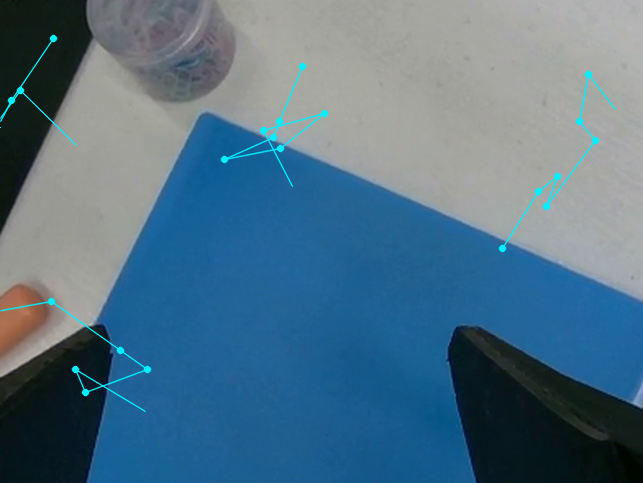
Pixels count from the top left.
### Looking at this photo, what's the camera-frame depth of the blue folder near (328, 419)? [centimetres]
30

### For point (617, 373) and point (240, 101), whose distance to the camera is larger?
point (240, 101)

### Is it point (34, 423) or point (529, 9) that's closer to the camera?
point (34, 423)

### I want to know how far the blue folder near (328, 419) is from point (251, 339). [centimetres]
5

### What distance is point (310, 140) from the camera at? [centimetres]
33

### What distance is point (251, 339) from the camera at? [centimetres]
31

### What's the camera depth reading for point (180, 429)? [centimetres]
31

